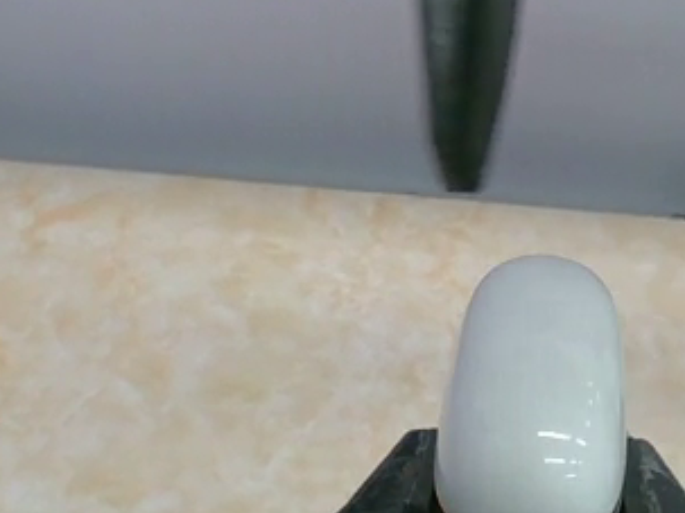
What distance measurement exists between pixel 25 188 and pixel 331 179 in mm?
226

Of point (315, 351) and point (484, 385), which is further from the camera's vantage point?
point (315, 351)

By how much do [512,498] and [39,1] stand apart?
738 mm

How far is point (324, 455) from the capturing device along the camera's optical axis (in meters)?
0.563

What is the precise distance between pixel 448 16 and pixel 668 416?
527 mm

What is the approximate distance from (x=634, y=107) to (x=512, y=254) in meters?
0.164

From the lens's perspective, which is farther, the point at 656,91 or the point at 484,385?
the point at 656,91

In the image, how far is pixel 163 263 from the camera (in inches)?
27.33

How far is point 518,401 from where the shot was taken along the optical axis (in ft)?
0.358

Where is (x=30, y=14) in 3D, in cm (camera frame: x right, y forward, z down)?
(-22.1, 78.1, -17.5)

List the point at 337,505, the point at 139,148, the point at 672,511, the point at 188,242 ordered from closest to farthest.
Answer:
the point at 672,511
the point at 337,505
the point at 188,242
the point at 139,148

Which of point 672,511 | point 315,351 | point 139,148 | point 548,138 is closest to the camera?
point 672,511

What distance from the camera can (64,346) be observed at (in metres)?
0.635

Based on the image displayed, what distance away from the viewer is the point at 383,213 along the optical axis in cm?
73.6

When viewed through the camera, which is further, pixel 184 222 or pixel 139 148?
pixel 139 148

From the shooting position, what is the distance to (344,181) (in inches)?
32.32

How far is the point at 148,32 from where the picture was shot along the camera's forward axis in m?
0.776

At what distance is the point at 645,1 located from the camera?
0.697m

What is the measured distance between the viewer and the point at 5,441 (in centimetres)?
57.6

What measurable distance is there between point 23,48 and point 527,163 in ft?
1.289

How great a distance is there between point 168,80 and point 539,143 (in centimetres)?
29.1

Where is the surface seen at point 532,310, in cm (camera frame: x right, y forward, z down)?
(2.4, 12.1, 0.7)

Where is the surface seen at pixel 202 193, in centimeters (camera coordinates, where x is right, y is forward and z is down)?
(-9.9, 75.6, -4.5)
